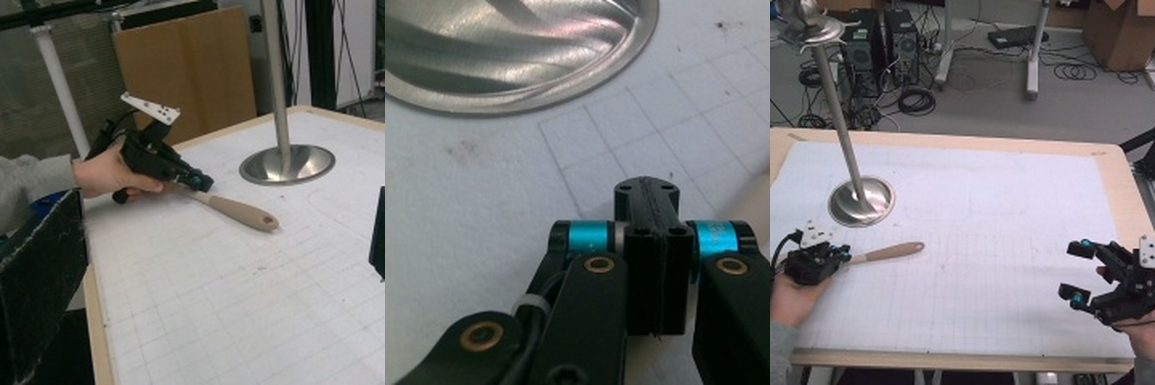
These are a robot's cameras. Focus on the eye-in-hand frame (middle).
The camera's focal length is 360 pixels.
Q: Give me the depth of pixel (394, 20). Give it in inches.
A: 6.5 inches
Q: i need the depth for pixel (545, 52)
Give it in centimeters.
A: 15.2 centimeters
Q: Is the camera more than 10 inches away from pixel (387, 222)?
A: No
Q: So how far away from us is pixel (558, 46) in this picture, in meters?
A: 0.153 meters
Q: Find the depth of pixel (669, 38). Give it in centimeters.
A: 15.9 centimeters
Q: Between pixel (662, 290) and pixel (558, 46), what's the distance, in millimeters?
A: 119 millimeters
